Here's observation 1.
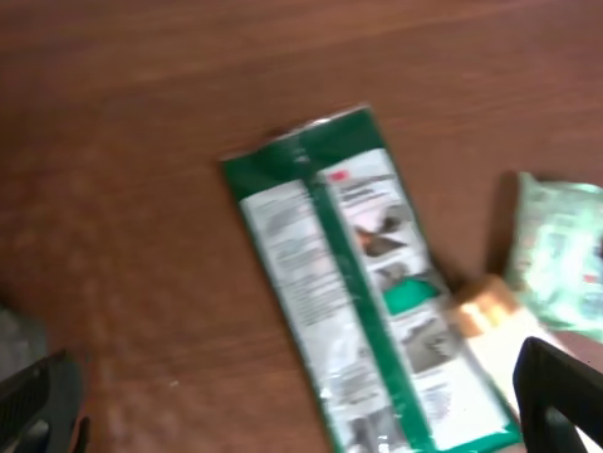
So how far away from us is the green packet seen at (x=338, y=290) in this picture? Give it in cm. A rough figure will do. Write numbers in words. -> Thirty-three centimetres.
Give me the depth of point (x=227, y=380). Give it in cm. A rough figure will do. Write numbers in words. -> Thirty-four centimetres.
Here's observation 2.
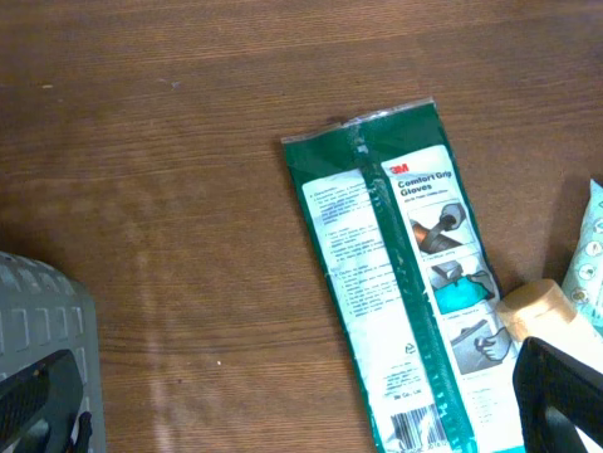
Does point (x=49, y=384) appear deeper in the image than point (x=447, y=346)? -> No.
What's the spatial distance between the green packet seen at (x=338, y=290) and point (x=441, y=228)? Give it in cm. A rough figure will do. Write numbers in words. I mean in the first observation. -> Eleven centimetres.
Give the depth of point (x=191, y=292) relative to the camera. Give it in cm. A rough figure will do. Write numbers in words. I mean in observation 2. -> Thirty-five centimetres.
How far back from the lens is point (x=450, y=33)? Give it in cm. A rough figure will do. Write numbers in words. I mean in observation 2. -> Thirty-eight centimetres.
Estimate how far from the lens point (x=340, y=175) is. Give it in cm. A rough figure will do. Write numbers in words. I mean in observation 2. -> Thirty-five centimetres.
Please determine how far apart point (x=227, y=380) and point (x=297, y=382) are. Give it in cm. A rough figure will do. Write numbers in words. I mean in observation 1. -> Six centimetres.
